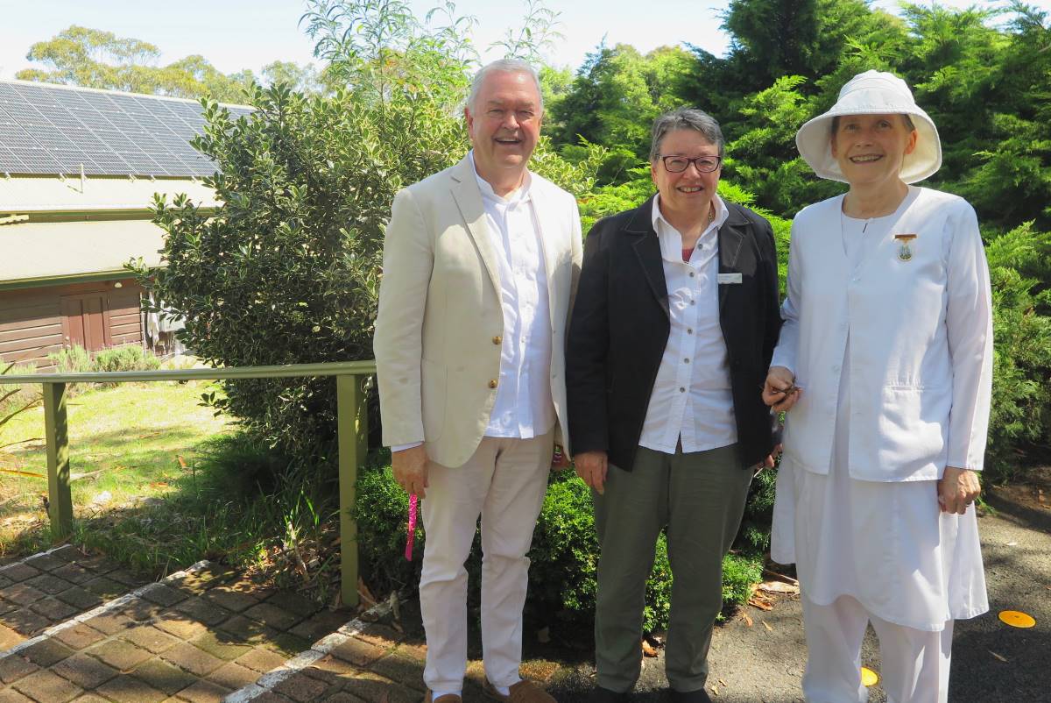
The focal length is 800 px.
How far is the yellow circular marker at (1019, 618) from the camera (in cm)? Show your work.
Edges: (998, 616), (1036, 622)
Actual size across the line of sight ≈ 16.6 cm
Size in pixels = sqrt((1036 - 998)^2 + (622 - 616)^2) = 38 px
Depth = focal length * actual size / size in pixels = 800 * 16.6 / 38 = 349.5 cm
